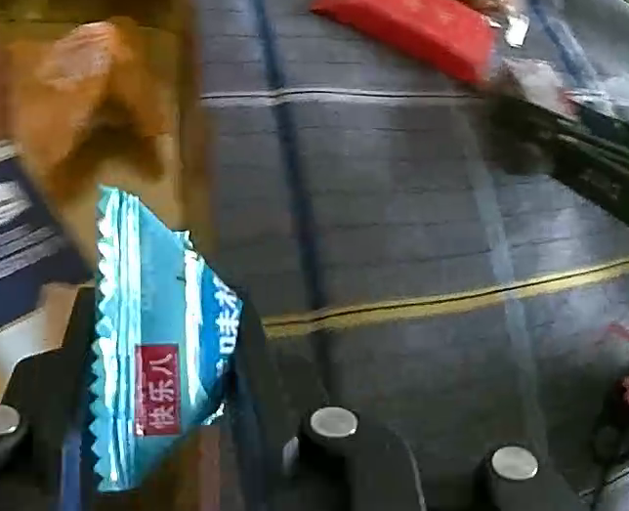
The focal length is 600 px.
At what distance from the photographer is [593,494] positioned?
25.8 centimetres

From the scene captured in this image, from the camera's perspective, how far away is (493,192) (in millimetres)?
301

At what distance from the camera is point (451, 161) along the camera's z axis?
30.0cm

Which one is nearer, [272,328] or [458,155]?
[272,328]

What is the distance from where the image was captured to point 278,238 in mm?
255

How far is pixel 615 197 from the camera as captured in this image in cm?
22.3

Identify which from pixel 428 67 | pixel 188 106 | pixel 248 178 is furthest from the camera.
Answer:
pixel 428 67

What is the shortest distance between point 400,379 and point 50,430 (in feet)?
0.625

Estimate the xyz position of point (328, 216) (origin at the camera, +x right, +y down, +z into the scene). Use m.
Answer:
(0.006, -0.017, 0.266)

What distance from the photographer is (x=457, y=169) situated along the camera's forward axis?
0.299 metres

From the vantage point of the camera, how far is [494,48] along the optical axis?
343mm

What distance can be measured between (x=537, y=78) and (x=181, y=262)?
264 mm

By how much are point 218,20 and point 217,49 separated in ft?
0.066

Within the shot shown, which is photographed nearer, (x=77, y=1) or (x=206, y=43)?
(x=77, y=1)

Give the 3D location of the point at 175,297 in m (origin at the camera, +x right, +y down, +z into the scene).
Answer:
(-0.025, 0.008, 0.106)

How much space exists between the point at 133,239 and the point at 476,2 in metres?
0.308

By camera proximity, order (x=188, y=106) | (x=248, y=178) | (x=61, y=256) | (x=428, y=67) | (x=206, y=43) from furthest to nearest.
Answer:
(x=428, y=67) → (x=206, y=43) → (x=248, y=178) → (x=188, y=106) → (x=61, y=256)

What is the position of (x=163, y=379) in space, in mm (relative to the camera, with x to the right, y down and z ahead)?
(-25, 22, 100)

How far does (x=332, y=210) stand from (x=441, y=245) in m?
0.056

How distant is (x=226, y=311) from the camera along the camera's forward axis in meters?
0.111

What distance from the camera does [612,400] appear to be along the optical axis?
28.1cm

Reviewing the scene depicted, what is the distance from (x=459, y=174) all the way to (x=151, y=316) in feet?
0.743

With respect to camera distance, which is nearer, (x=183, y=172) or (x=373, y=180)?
(x=183, y=172)
